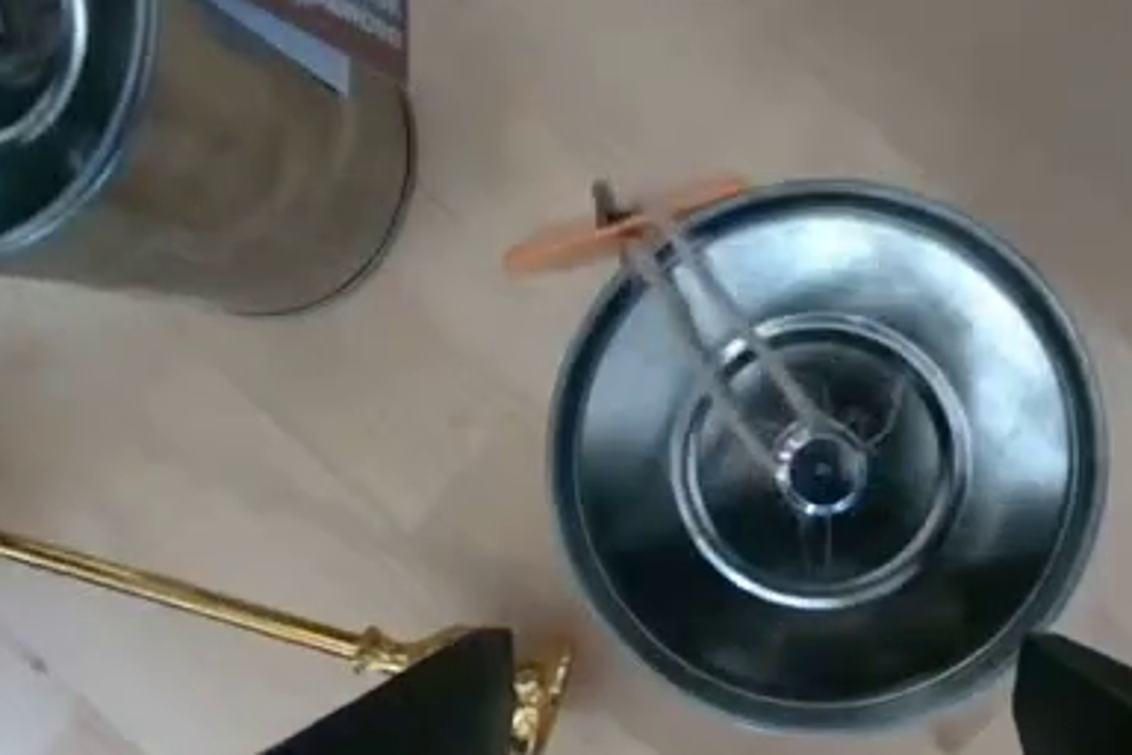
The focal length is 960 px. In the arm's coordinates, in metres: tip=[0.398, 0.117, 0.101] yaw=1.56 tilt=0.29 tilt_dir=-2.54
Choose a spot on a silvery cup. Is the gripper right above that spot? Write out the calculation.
Silvery cup: pixel (823, 440)
Going straight down, the gripper lands at: (792, 624)
Offset right in the image ~ 0.004 m
Offset up in the image ~ 0.025 m
Image right, in the arm's axes = (cos(yaw), sin(yaw)) = (cos(1.56), sin(1.56)) = (0.011, 1.000)
Image up, in the arm's axes = (-sin(yaw), cos(yaw)) = (-1.000, 0.011)
Move = offset right * image right + offset up * image up = 0.004 * (0.011, 1.000) + 0.025 * (-1.000, 0.011) = (-0.025, 0.004) m
New position = tip + move = (0.398, 0.117) + (-0.025, 0.004) = (0.373, 0.121) m
Length of the move = sqrt((-0.025)**2 + 0.004**2) = 0.025 m
Lined up (within 0.02 m)? 0.025 >= 0.02, so no
